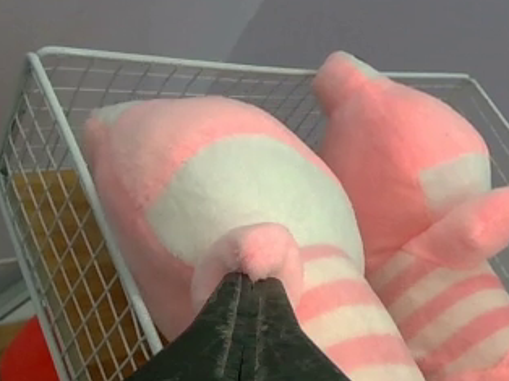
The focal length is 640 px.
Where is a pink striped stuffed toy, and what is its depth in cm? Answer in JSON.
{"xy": [211, 192], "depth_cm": 17.2}
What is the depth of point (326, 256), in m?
0.181
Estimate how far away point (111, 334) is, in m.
0.226
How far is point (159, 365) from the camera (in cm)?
9.2
